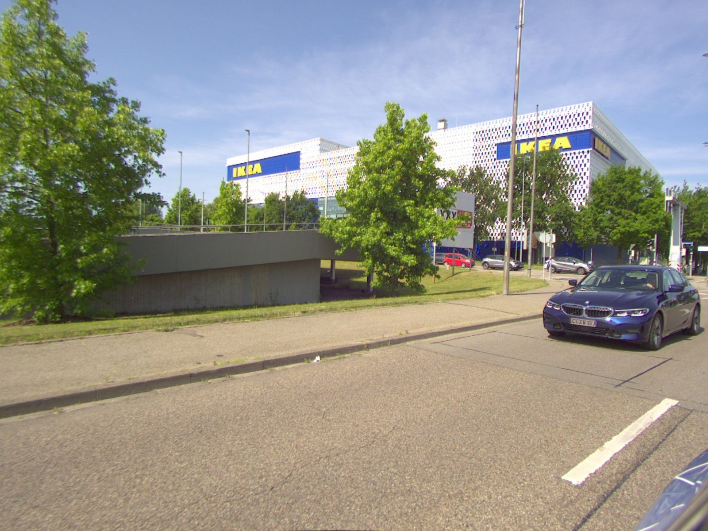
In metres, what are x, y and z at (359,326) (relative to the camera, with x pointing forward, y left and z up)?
(8.50, -0.11, -1.13)

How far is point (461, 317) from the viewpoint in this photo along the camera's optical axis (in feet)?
33.7

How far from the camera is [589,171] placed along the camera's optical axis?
8114cm

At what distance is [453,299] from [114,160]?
10079mm

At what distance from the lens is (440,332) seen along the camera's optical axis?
8.62 m

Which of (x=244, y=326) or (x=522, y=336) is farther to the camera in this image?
(x=522, y=336)

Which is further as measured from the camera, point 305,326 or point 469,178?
point 469,178

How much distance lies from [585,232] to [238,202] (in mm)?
50904

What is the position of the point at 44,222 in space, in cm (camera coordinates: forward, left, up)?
(961, 699, 93)

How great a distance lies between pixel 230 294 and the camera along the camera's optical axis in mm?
17692

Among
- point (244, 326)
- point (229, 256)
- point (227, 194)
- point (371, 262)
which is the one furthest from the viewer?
point (227, 194)

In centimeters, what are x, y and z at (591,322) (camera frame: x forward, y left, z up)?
(810, -426, -99)

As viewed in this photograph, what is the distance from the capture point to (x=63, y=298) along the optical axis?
1018cm

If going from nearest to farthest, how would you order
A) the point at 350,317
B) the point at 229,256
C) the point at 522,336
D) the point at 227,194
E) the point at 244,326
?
the point at 244,326, the point at 522,336, the point at 350,317, the point at 229,256, the point at 227,194

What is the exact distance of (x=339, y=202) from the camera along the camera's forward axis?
19.6 meters

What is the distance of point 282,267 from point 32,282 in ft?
32.2

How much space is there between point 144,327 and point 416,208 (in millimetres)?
12720

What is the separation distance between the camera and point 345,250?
21239 mm

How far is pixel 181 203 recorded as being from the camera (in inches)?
2823

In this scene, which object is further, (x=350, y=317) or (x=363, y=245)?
(x=363, y=245)

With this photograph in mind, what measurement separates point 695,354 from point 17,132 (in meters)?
13.2

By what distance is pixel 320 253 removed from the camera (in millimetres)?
20114

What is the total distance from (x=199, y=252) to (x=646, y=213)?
6671cm
